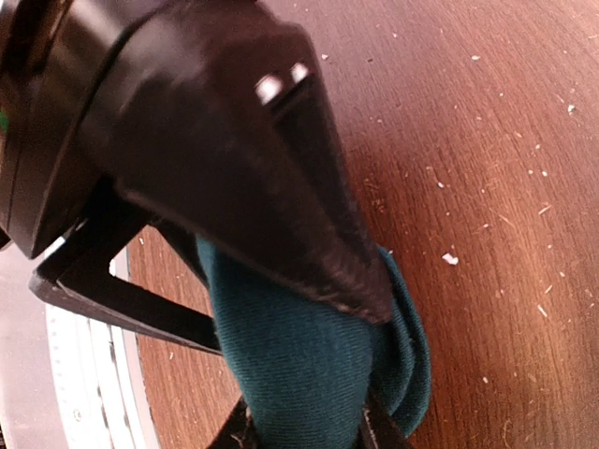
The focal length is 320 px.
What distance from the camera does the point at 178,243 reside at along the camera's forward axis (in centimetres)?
11.0

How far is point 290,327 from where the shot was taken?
2.46 inches

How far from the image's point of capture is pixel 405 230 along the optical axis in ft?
0.32

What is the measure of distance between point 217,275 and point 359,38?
0.11m

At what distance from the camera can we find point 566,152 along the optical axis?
0.248 ft

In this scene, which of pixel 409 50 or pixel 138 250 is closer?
pixel 409 50

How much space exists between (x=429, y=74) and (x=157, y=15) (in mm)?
102

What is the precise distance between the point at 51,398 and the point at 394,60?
0.35 metres

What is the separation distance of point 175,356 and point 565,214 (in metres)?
0.16

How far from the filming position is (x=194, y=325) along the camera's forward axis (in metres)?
0.09

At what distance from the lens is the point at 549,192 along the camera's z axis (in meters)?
0.08

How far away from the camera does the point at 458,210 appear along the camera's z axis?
0.296 ft

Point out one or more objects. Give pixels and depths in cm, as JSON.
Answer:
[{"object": "folded teal sock", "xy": [309, 355], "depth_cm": 6.1}]

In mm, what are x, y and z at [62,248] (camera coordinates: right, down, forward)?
(-64, 7, 68)

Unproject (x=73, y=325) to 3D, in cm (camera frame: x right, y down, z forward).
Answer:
(-16.5, 7.4, 17.9)

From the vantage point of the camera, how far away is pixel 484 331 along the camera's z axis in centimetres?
8.1

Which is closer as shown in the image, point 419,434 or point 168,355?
point 419,434

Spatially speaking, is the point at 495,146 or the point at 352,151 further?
the point at 352,151
